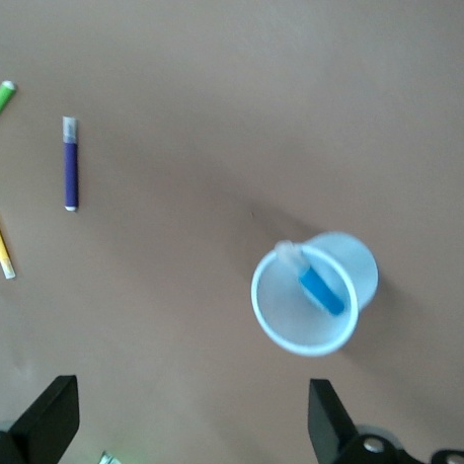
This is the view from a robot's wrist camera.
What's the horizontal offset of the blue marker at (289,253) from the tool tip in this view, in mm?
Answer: Approximately 63 millimeters right.
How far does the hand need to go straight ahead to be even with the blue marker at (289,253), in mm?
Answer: Around 145 millimeters forward.
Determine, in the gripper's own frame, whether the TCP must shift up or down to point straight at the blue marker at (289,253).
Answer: The gripper should go up.
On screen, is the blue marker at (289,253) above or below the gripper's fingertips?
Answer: In the frame, the blue marker at (289,253) is above the gripper's fingertips.
